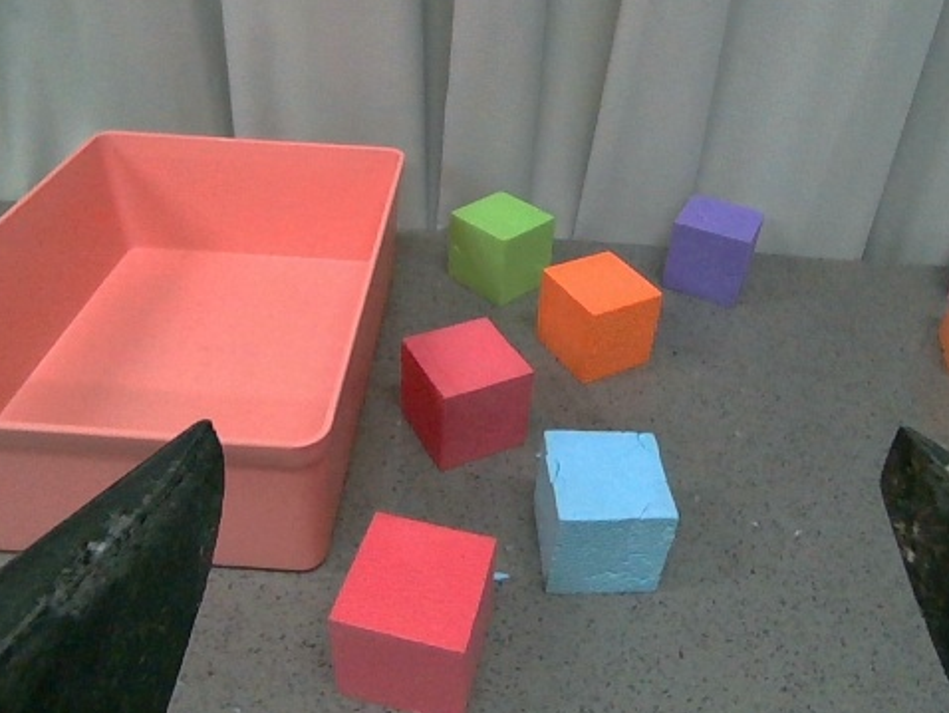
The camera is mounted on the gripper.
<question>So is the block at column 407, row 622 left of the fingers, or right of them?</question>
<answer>left</answer>
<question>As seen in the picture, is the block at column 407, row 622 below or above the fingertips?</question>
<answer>below</answer>
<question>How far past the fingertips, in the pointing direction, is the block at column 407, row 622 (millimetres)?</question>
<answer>141 mm</answer>
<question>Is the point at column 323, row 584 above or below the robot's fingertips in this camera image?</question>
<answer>below</answer>
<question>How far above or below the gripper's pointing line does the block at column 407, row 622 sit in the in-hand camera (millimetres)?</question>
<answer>down by 211 mm</answer>
